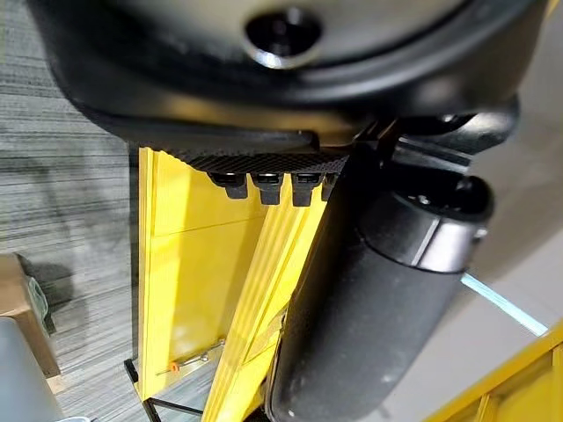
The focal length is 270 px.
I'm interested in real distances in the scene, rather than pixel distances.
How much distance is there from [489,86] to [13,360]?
0.748 m

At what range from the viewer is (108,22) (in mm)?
46

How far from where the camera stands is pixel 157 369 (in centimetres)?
100.4

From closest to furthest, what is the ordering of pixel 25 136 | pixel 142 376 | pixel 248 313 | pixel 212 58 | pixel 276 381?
pixel 212 58, pixel 276 381, pixel 248 313, pixel 25 136, pixel 142 376

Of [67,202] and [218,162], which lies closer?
[218,162]

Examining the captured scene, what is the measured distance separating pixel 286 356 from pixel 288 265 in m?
0.258

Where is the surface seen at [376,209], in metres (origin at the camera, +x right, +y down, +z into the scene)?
(0.019, -0.003, 0.060)

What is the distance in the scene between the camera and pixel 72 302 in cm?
83.1

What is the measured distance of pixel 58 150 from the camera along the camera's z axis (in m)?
0.598

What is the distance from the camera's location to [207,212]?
71.8cm

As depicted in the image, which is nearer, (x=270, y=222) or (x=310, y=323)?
(x=310, y=323)

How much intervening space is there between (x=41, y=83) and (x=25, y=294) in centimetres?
45.3

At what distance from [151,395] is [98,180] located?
35.26 inches

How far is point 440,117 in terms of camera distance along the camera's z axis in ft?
0.170

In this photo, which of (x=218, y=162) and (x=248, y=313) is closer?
(x=218, y=162)

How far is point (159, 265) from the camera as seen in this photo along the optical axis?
71.6 cm

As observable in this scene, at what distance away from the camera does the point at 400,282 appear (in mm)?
63

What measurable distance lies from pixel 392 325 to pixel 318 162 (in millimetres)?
62

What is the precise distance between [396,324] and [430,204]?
3.3 centimetres

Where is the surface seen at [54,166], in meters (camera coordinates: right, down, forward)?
(-0.546, -0.128, 0.608)

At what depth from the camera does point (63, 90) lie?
54 mm

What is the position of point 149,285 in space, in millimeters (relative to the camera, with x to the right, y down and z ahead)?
(-395, 173, 737)

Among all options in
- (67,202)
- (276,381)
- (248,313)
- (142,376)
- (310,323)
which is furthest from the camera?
(142,376)
